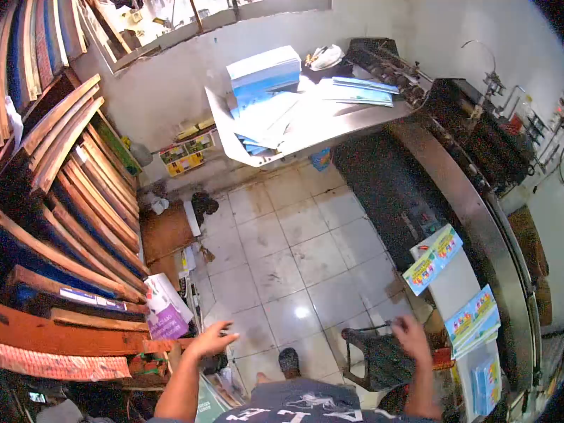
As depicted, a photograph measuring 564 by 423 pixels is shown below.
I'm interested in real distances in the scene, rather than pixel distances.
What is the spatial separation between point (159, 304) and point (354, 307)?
1137mm

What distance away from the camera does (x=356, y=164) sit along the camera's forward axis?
4.790ft

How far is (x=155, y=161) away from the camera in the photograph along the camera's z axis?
4.069 feet

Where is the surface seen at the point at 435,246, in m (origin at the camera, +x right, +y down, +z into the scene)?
(0.593, 0.133, 0.676)

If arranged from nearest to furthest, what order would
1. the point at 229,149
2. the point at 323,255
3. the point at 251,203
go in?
the point at 229,149 → the point at 323,255 → the point at 251,203

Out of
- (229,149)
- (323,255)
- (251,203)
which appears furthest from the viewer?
(251,203)

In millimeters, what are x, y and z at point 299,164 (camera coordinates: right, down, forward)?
(136, -356, 1618)

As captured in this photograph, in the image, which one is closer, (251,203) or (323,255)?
(323,255)

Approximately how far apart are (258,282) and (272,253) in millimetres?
212

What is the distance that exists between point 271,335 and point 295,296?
11.74 inches

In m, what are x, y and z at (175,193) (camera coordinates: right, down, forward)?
(-0.781, -0.136, 1.458)

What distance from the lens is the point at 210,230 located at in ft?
5.134

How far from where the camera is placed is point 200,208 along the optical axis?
5.162ft

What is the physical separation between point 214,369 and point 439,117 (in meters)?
1.782

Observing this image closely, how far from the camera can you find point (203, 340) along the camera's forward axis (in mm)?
400

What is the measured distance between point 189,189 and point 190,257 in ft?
1.613

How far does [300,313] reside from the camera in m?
1.239

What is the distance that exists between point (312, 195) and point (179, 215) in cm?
99.5

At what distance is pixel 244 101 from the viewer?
838 millimetres

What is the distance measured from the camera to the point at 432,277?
0.661 metres

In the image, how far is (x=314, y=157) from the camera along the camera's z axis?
1599 mm

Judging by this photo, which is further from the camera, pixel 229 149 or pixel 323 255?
pixel 323 255
